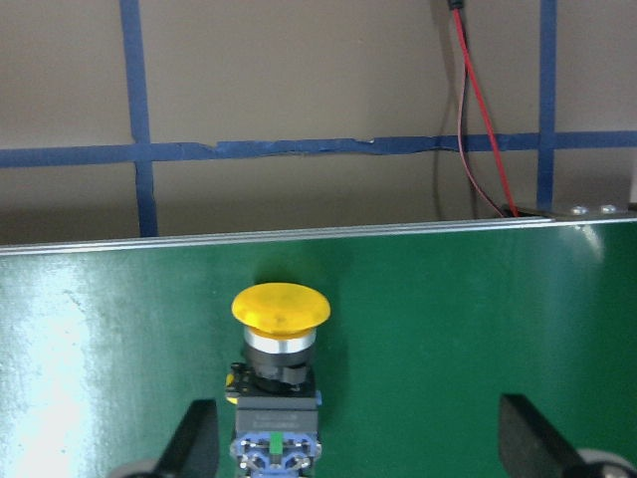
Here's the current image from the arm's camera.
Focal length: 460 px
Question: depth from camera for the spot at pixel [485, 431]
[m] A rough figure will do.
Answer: 0.22

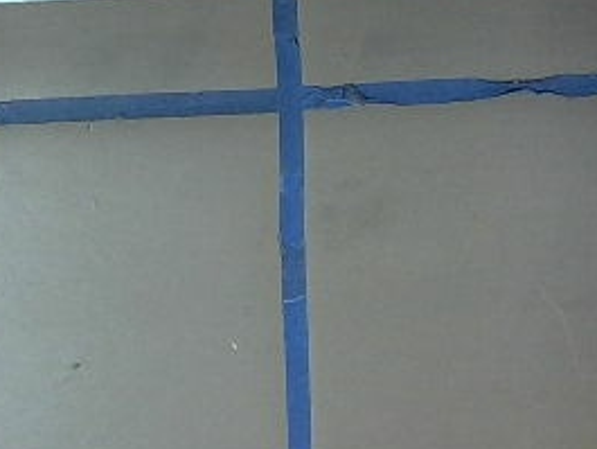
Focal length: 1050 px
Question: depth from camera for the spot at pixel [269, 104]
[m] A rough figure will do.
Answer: 0.42

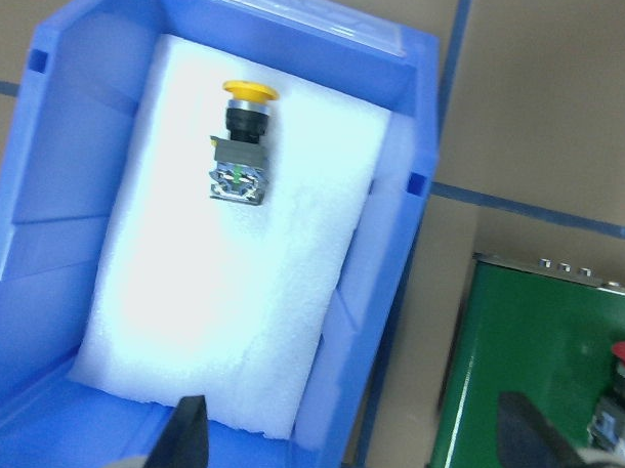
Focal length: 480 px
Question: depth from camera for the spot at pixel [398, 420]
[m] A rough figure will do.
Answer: 0.38

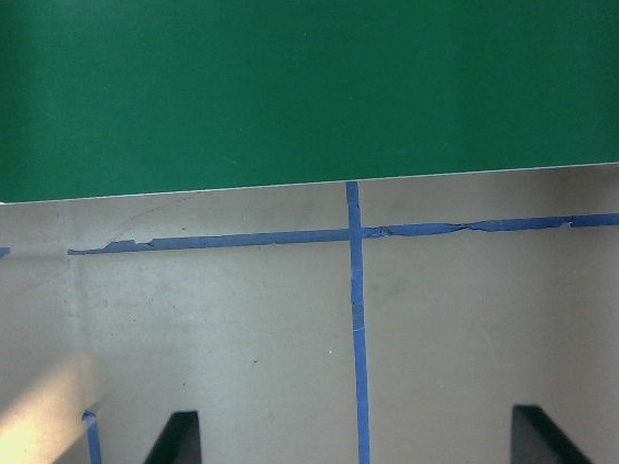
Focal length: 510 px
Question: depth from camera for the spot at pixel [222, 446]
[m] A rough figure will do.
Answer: 0.47

